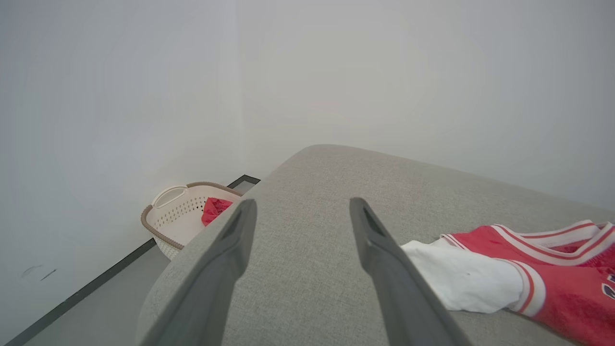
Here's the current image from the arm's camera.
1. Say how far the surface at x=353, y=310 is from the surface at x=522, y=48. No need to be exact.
Roughly 68 centimeters in a straight line.
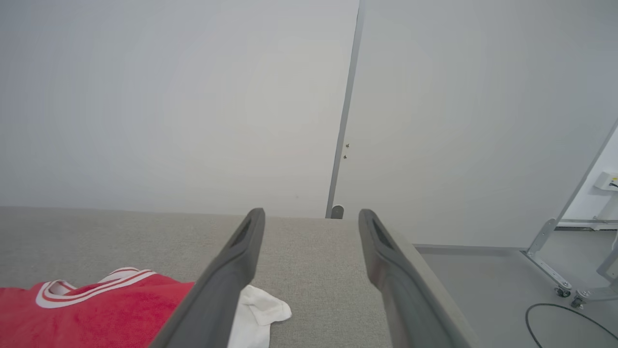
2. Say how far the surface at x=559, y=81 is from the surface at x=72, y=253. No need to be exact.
Roughly 129 centimeters in a straight line.
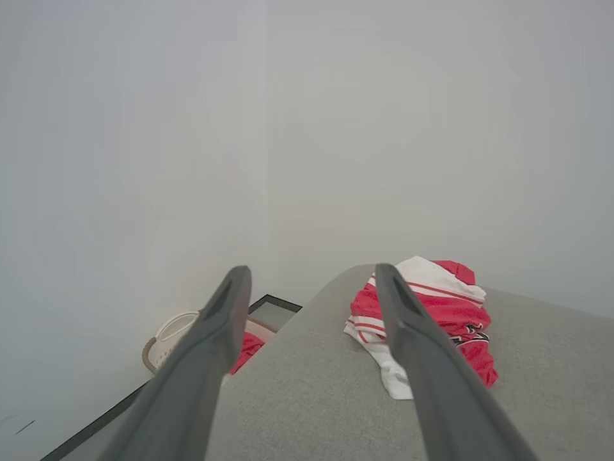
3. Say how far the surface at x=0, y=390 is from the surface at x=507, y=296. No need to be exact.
Roughly 85 centimeters in a straight line.
